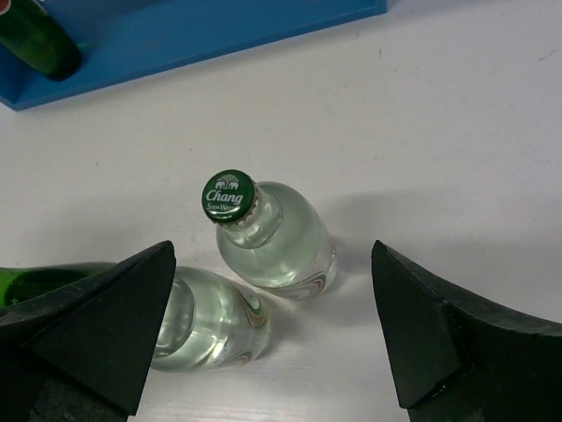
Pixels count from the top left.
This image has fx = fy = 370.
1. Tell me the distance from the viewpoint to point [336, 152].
13.8 in
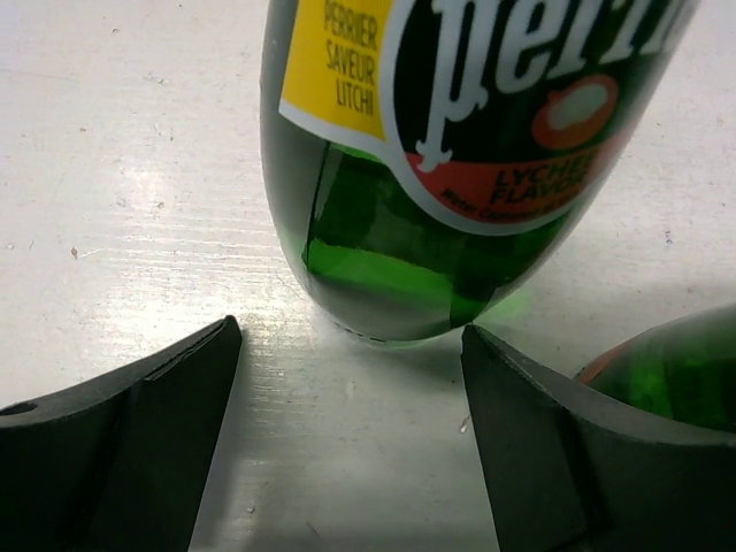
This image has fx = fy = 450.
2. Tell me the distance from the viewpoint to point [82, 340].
5.9 in
